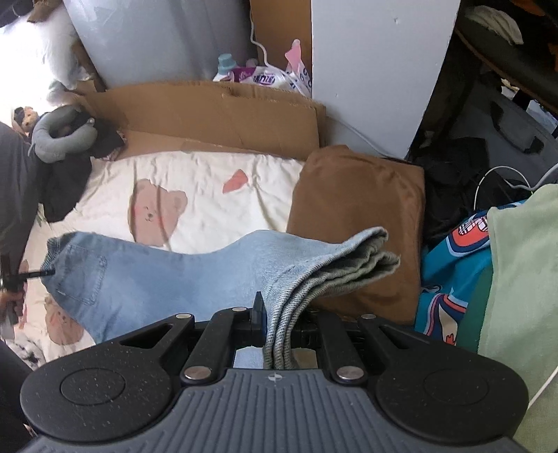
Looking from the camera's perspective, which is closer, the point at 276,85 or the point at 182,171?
the point at 276,85

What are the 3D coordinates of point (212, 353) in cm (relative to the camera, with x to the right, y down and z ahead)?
(-1.8, 3.1, 6.6)

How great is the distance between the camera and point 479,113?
18.86 inches

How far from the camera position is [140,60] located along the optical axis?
55.5cm

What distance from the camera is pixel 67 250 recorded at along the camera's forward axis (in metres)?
0.594

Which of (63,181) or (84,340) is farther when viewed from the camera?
(63,181)

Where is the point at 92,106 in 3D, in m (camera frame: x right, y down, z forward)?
(-0.704, -0.507, 0.724)

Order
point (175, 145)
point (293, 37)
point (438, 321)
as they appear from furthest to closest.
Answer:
1. point (175, 145)
2. point (293, 37)
3. point (438, 321)

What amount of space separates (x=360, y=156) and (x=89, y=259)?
74.1cm

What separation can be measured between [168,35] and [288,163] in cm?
48.0

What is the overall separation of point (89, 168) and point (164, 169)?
0.296 metres

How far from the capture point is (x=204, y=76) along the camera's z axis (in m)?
0.620

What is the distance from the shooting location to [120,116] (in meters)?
0.786

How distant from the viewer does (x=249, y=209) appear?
0.628 m

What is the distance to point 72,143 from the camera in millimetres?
653

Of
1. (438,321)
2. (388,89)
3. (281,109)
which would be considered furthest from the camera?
(281,109)

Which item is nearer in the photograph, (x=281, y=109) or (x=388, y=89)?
(x=388, y=89)

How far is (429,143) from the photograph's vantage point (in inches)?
25.83

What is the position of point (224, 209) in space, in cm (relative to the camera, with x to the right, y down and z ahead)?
(-13.0, -7.3, 63.8)

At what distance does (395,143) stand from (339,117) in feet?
0.459

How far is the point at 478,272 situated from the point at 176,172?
0.741m

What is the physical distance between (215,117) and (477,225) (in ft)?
2.122

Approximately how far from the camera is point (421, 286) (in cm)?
43.9
